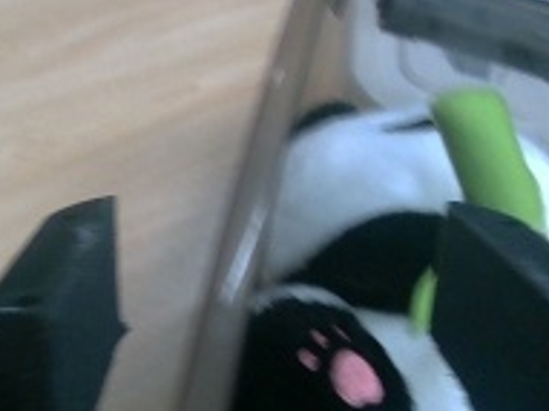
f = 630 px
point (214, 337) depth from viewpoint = 14.6 cm.
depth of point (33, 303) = 7.1 cm.
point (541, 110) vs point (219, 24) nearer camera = Point (541, 110).
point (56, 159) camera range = 30.4 cm.
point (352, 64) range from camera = 26.8 cm.
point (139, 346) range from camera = 25.6 cm.
